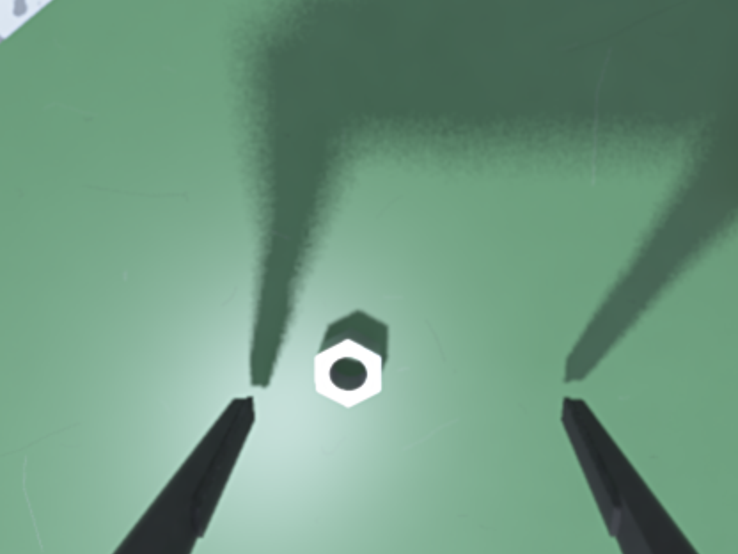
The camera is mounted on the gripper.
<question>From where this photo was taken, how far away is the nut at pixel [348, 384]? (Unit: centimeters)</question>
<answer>approximately 12.2 centimeters</answer>
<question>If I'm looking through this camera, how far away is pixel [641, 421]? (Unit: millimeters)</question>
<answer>approximately 126 millimeters</answer>
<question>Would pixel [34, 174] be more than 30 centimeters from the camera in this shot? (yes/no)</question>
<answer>no</answer>
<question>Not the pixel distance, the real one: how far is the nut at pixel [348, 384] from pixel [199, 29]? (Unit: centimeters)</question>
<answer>approximately 7.5 centimeters</answer>
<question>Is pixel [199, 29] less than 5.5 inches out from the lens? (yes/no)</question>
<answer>yes</answer>
